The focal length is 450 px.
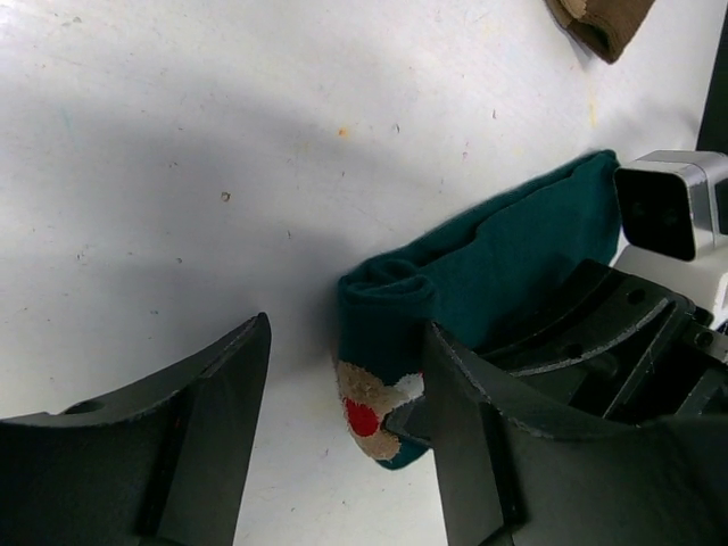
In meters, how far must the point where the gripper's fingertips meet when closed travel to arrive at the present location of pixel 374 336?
0.012

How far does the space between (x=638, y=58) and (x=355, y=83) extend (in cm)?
16.8

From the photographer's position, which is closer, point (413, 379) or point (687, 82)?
point (413, 379)

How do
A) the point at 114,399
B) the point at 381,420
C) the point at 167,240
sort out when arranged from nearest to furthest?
the point at 114,399
the point at 167,240
the point at 381,420

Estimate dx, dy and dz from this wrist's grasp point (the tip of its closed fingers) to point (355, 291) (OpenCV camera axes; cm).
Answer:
(0.4, -1.2, 0.6)

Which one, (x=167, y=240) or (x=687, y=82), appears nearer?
(x=167, y=240)

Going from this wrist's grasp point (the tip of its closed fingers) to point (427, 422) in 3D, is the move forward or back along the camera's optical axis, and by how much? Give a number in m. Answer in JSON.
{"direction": "forward", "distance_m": 0.029}

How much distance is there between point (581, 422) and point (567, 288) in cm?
15.6

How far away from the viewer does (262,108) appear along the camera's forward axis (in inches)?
5.02

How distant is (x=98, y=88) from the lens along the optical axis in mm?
105

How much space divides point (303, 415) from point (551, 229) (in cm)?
14.5

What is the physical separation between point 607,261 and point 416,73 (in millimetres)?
171

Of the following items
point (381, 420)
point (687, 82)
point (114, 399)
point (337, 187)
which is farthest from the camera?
point (687, 82)

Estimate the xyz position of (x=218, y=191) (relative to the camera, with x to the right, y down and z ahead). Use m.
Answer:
(-0.042, -0.025, 0.129)

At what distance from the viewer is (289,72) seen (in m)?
0.128

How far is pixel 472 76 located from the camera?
0.166m

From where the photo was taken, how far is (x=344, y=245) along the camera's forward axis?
161 mm

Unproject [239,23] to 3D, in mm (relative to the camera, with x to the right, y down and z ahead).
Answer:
(-32, -67, 116)

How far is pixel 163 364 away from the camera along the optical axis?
0.139m

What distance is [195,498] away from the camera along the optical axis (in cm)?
8.8

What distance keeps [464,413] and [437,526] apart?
23.0cm

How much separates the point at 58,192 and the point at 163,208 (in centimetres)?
2.4

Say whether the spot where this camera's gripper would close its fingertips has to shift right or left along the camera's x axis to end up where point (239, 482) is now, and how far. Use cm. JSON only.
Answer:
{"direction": "left", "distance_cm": 2.7}

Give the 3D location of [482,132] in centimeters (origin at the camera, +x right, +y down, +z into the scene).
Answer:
(4.9, -5.8, 17.9)

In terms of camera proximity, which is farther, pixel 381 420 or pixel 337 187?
pixel 381 420

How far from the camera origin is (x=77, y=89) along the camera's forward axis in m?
0.103

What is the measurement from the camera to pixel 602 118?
0.725ft
